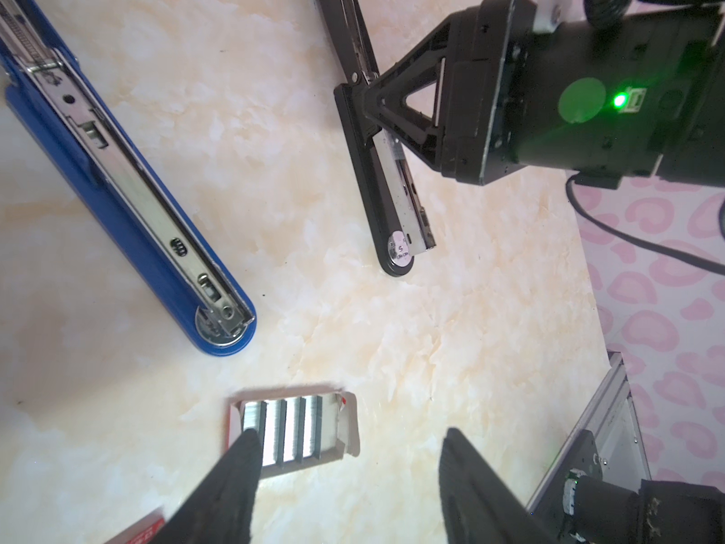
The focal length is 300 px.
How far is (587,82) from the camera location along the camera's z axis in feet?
0.398

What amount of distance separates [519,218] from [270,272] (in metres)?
0.352

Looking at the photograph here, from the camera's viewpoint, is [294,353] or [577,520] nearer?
[294,353]

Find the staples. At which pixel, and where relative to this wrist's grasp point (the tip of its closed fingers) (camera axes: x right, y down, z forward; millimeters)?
(283, 433), offset (-44, 42, 92)

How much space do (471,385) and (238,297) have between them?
25.2 cm

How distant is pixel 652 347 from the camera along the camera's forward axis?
1.846ft

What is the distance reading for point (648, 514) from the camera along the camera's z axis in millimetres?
313

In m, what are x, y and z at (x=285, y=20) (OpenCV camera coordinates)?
(-0.059, -0.178, 0.227)

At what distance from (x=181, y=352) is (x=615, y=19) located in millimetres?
233

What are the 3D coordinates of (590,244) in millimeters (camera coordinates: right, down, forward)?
(427, -49, 592)

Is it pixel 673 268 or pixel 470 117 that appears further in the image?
pixel 673 268

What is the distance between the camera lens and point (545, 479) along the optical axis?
372 mm

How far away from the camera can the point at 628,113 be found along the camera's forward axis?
0.118 meters

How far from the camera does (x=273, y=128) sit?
21.0 centimetres

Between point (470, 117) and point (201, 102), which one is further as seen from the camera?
point (201, 102)

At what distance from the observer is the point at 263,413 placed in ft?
0.594

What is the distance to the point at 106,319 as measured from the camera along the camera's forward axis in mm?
143

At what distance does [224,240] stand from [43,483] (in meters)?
0.128

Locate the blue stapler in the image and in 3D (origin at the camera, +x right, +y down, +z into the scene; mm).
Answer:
(137, 202), at (-103, -30, 136)
